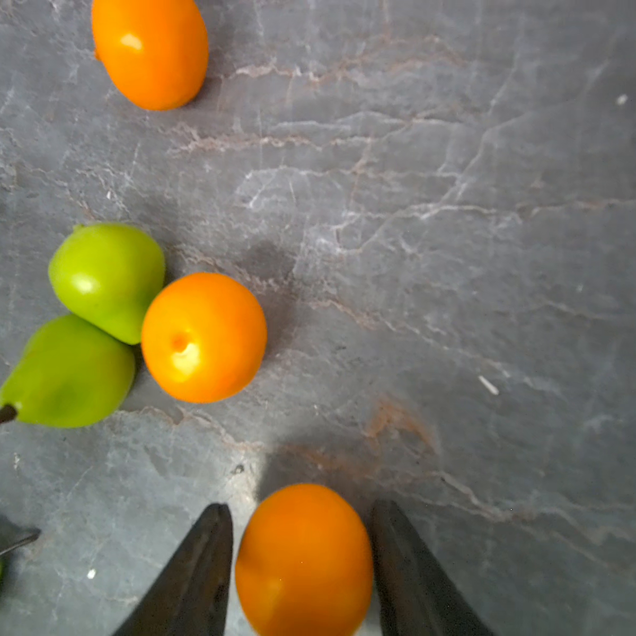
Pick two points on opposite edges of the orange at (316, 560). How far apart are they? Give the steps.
Physical size ≈ 3.1 cm
Edge pixels: (237, 560), (371, 560)
Size in pixels = 371 − 237 = 134 px
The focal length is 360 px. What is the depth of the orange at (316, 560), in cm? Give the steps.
Depth = focal length × physical size ÷ size in pixels = 360 × 3.1 ÷ 134 = 8.3 cm
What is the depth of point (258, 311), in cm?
9.5
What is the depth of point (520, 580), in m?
0.088
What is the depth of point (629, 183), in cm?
8.5
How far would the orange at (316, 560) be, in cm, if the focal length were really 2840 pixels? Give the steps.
Depth = focal length × physical size ÷ size in pixels = 2840 × 3.1 ÷ 134 = 65.7 cm
